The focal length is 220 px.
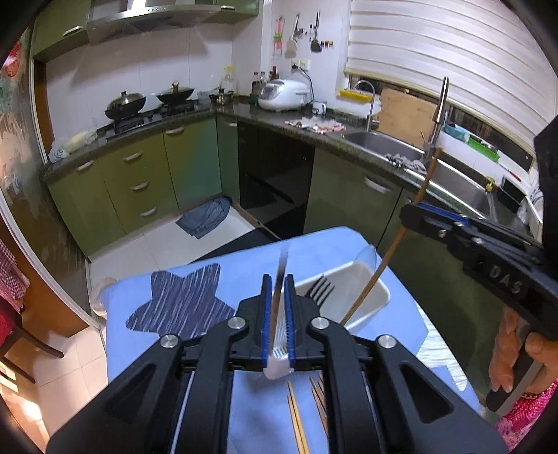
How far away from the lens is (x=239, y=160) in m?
1.362

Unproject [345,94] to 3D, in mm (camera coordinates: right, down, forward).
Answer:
(435, -854, 1120)

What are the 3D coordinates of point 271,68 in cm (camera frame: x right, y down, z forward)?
(-4.3, -133.0, 141.9)

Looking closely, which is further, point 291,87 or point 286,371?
point 291,87

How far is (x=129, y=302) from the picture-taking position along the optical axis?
328mm

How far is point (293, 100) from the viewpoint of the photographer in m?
1.185

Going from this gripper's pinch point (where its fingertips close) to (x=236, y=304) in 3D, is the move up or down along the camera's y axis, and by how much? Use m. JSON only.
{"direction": "down", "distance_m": 0.095}

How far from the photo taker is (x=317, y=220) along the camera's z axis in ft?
3.447

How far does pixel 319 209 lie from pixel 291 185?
20.3 centimetres

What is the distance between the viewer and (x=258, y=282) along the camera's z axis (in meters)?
0.394

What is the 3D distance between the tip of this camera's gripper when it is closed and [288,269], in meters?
0.292

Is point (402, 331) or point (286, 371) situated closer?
point (286, 371)

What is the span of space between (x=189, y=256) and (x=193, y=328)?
1141 millimetres

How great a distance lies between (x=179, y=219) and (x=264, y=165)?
35.50 inches

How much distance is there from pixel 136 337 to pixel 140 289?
106 mm

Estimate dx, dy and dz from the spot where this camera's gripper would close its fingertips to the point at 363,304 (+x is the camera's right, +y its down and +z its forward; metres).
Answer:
(0.103, 0.054, 0.099)

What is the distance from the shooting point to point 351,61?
1036 millimetres

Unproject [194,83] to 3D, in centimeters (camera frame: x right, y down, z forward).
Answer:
(-74.4, -131.8, 151.0)

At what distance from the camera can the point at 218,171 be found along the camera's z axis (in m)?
1.647

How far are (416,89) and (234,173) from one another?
134.8 centimetres

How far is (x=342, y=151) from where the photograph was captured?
0.755 m

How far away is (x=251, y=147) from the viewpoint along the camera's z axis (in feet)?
3.892

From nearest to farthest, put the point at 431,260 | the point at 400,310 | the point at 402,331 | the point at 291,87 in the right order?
1. the point at 402,331
2. the point at 400,310
3. the point at 431,260
4. the point at 291,87

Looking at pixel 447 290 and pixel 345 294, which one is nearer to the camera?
pixel 345 294

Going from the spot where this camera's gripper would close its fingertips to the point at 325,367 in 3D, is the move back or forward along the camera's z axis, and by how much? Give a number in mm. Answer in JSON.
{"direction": "back", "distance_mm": 67}

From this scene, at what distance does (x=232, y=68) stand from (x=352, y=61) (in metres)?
1.142

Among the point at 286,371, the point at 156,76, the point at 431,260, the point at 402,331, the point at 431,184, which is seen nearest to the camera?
the point at 286,371
